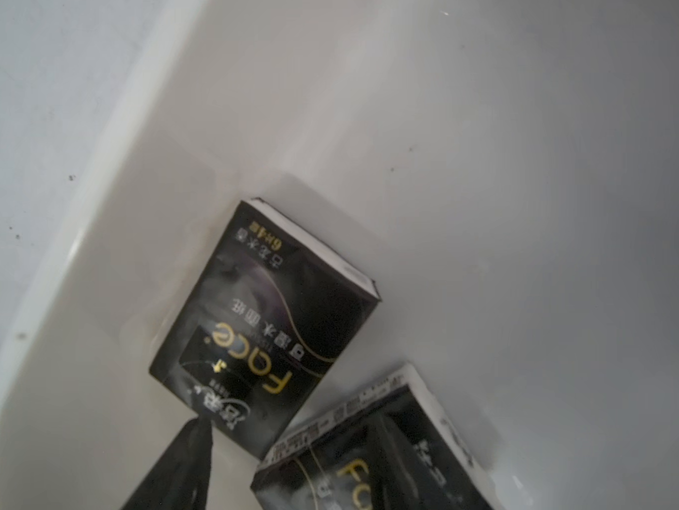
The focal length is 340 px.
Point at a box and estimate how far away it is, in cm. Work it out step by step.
Position in the image: (277, 308)
Edge pixels: (198, 281), (323, 375)
Apparent size = sqrt((323 - 198)^2 + (375 - 281)^2) = 156 px
Actual size ≈ 4.4 cm
Depth = focal length * actual size / apparent size = 340 * 4.4 / 156 = 9.6 cm
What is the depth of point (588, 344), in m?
0.10
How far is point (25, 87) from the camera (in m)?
0.13
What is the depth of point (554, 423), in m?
0.11
